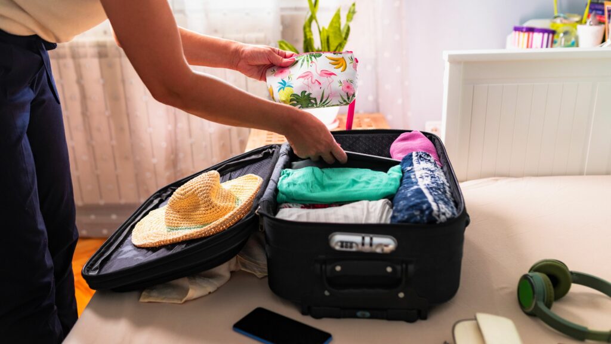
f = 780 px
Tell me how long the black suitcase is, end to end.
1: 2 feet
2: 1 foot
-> 1: 2 feet
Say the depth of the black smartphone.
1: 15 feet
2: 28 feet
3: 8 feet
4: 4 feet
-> 4: 4 feet
